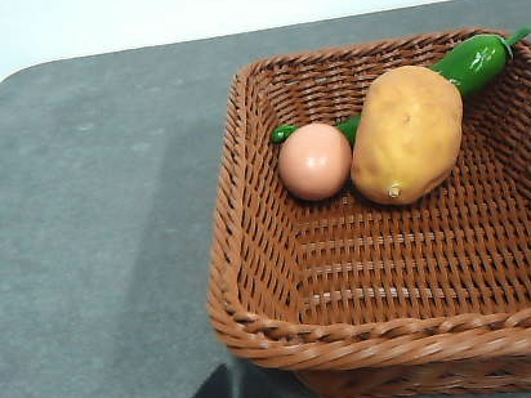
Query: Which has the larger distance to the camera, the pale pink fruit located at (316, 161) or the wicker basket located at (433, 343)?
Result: the pale pink fruit
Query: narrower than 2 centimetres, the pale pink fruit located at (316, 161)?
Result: no
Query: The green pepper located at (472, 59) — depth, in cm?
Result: 37.3 centimetres
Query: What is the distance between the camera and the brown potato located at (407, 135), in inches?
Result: 11.9 inches
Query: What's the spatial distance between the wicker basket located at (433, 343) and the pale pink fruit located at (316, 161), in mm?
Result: 165 millimetres
